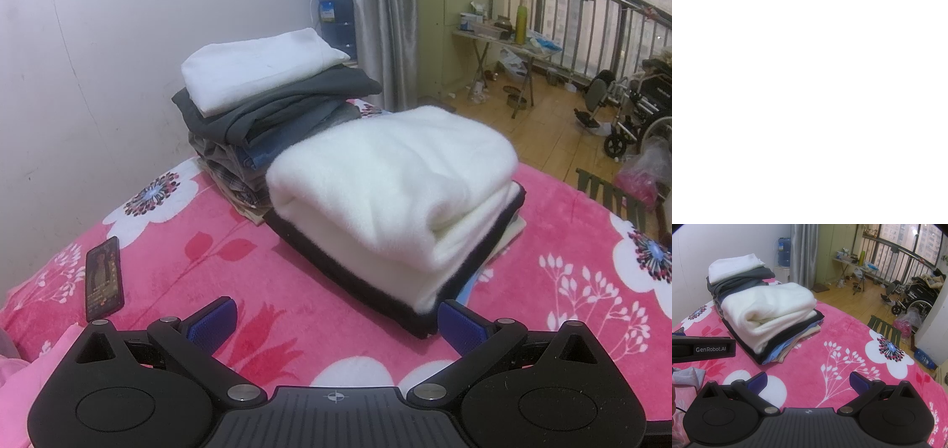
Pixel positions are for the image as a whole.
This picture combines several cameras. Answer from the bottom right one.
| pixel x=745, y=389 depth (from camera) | 7.3 cm |
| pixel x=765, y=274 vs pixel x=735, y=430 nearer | pixel x=735, y=430 |
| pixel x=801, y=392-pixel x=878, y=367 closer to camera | pixel x=801, y=392 |
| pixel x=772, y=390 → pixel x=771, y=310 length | 18.8 cm |
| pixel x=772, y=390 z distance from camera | 29.2 cm |
